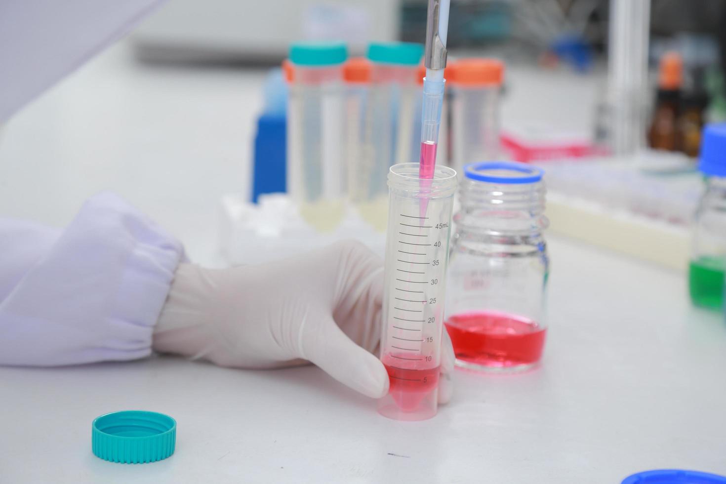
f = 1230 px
Measured along its longest side, the larger of the teal bottle cap at column 134, row 437 and the glass jar at column 498, row 267 is the glass jar.
Measured along its longest side, the larger of the brown glass bottle at column 667, row 105 and the graduated plastic tube at column 415, row 289 is the graduated plastic tube.
In real life, the centrifuge tube with teal cap at column 317, row 134 is about 11 cm long.
The Euclidean distance from the graduated plastic tube at column 415, row 289 to the glass jar at column 498, row 267 measures 11 cm.
The range from the camera to the centrifuge tube with teal cap at column 317, row 134 is 75 cm.
The centrifuge tube with teal cap at column 317, row 134 is approximately 3 cm in width.
